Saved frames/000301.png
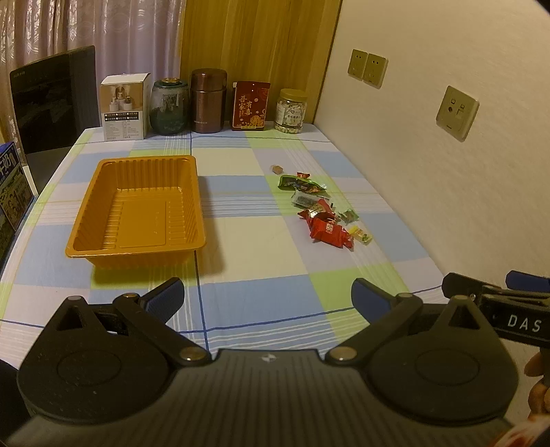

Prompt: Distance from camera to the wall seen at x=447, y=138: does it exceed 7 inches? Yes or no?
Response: yes

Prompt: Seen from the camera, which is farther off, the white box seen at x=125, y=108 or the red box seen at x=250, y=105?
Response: red box

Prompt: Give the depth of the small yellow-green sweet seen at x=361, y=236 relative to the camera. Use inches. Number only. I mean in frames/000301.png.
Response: 19.1

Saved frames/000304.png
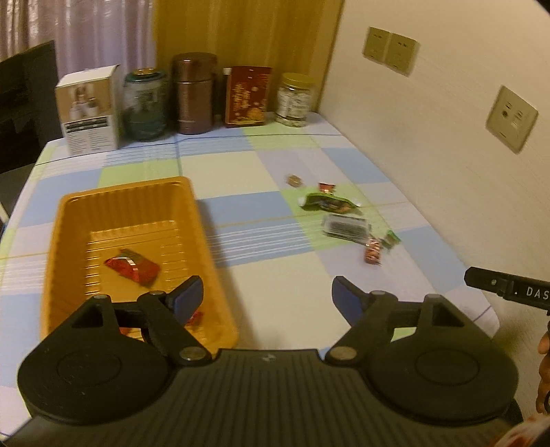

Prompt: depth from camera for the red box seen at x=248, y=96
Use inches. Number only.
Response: 23.3

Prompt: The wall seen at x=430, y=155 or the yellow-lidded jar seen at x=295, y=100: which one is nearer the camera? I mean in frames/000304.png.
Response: wall

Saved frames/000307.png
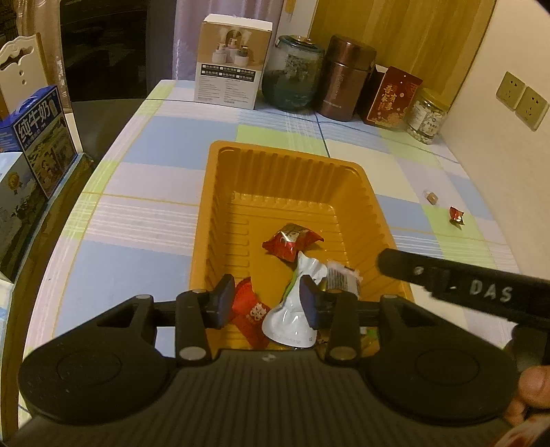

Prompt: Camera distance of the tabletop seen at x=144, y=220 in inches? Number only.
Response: 11.5

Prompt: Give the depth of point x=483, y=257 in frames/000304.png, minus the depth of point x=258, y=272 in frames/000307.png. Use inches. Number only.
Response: 3.1

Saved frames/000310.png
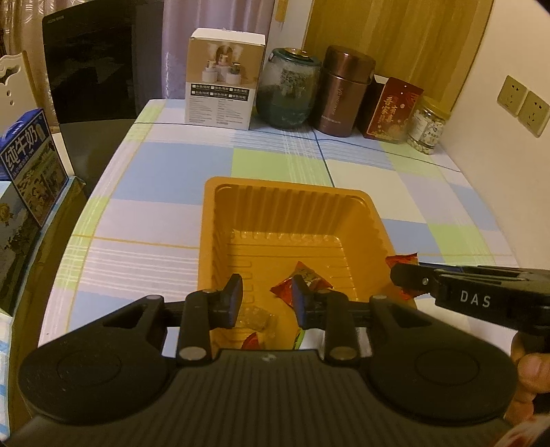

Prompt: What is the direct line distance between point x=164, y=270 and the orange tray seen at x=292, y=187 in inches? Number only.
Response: 7.0

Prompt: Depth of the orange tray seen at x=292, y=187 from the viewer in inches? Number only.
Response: 12.0

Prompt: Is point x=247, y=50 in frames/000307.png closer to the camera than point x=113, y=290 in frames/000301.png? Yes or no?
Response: no

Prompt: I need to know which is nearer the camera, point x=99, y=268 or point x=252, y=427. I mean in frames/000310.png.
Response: point x=252, y=427

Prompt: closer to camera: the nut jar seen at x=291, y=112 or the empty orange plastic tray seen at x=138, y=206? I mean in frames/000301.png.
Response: empty orange plastic tray

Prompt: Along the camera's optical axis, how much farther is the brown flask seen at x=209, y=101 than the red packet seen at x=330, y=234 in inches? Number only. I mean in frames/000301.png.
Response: 9.4

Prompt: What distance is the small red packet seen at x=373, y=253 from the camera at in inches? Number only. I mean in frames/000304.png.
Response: 15.0

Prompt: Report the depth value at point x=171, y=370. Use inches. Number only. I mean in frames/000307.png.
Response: 2.1

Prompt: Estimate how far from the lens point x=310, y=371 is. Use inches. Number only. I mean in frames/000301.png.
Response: 2.1

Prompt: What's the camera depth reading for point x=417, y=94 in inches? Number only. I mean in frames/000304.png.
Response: 17.3

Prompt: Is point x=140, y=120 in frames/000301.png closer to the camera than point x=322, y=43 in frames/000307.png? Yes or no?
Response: no

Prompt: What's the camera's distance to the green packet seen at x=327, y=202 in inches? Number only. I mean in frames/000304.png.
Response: 17.5

